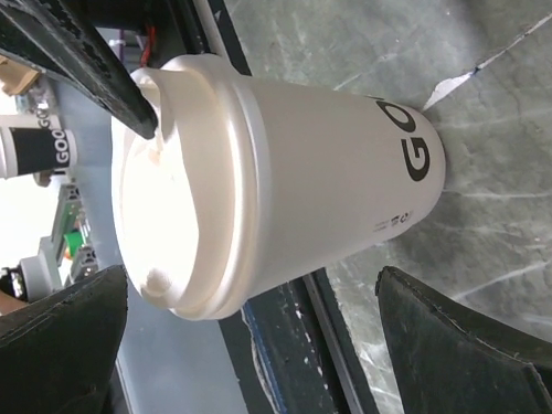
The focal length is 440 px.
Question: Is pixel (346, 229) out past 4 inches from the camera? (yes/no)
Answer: yes

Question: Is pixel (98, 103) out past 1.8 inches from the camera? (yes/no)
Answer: yes

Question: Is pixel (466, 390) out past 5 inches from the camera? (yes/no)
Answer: no

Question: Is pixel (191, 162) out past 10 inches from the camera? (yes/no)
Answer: no

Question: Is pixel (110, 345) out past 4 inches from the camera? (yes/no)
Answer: yes

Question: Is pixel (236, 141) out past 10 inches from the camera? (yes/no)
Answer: no

